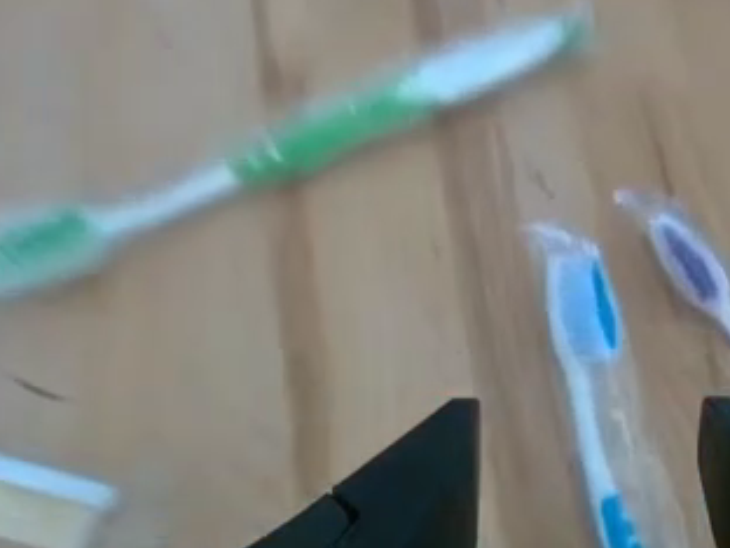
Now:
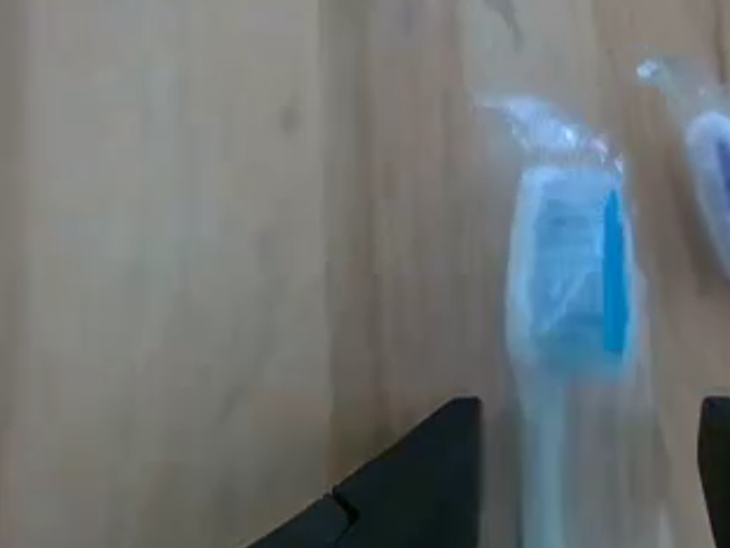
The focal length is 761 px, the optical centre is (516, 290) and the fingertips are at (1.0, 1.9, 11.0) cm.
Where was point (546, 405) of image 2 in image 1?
[578, 373]
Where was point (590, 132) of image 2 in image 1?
[580, 233]
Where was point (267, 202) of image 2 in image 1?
[429, 291]
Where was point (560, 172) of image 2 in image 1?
[565, 257]
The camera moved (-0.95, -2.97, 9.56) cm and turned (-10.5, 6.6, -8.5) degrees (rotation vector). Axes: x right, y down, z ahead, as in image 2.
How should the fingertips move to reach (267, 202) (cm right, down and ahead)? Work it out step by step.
Same point in image 1: (429, 291)
Lens distortion: small
Corrected for the turn = (429, 291) rotated by (10.5, -6.6, 8.5) degrees = (348, 129)
Parallax in x = 348 - 267 = 81 px
Pixels from centre = 348 - 516 = -168 px
Depth = (focal length * move right - pixels from centre * move ahead) / parallax = (761 * (-0.95) - (-168) * 9.56) / 81 = (-722.95 - (-1606.08)) / 81 = 883.13 / 81 = 10.9 cm
Right of the camera = (x - centre x) * depth / focal length = (267 - 516) * 10.9 / 761 = -3.6 cm
Down from the camera = (y - centre y) * depth / focal length = (202 - 290) * 10.9 / 761 = -1.3 cm
Offset = (right, down, depth) - fingertips = (-3.6, -1.3, 10.9) - (1.0, 1.9, 11.0) = (-4.6, -3.2, -0.1) cm
Is that point where the fingertips would close? no
